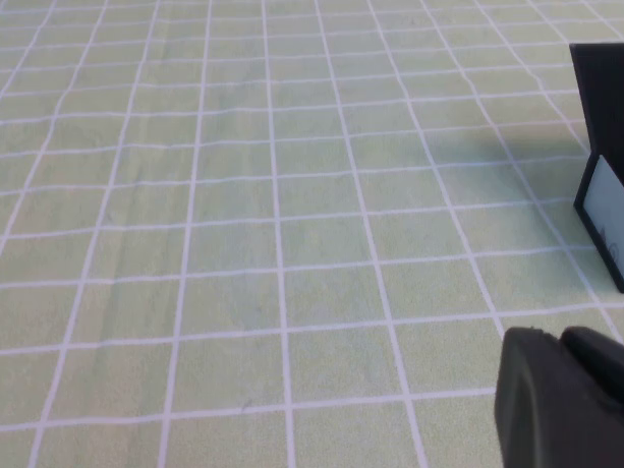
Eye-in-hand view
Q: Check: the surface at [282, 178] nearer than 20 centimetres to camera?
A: No.
